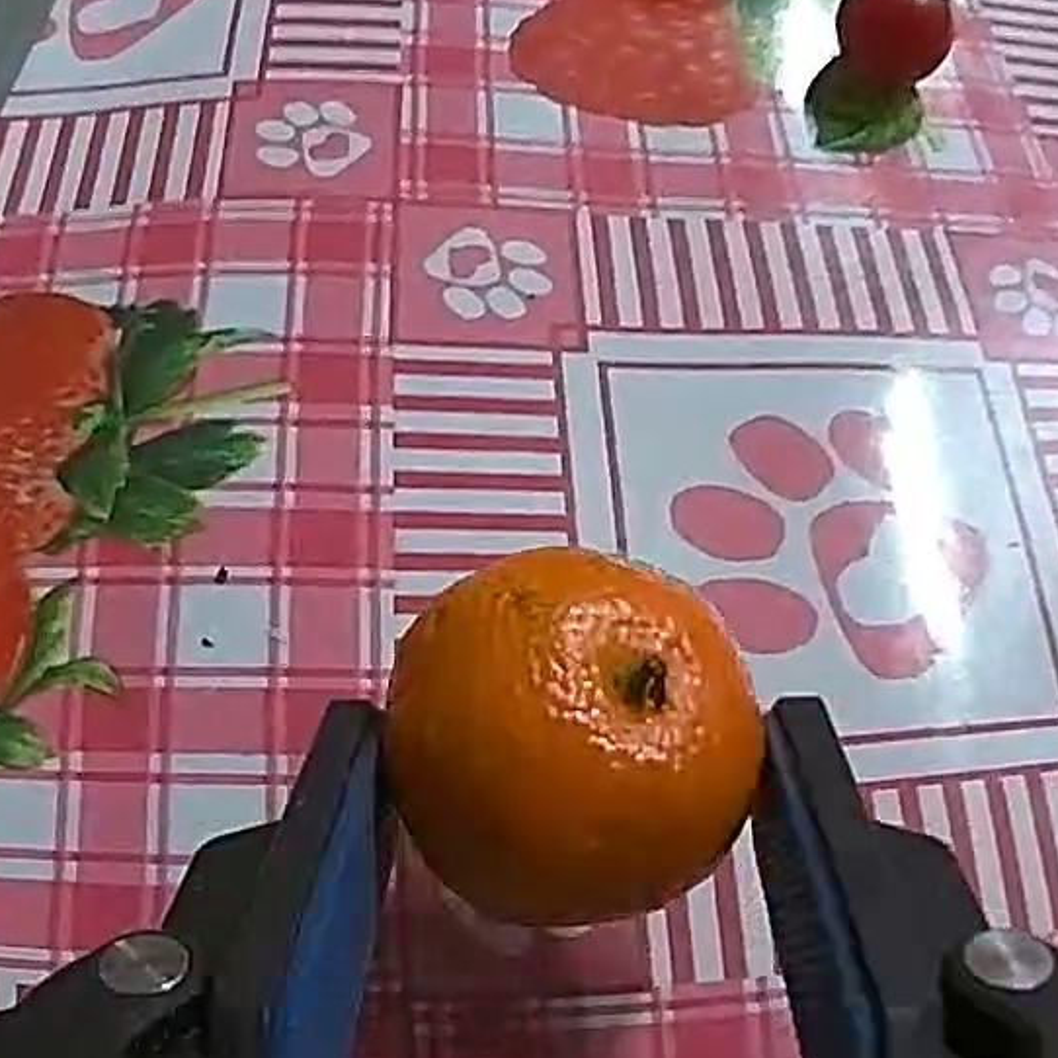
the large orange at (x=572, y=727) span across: 33 mm.
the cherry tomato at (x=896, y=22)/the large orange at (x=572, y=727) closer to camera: The large orange.
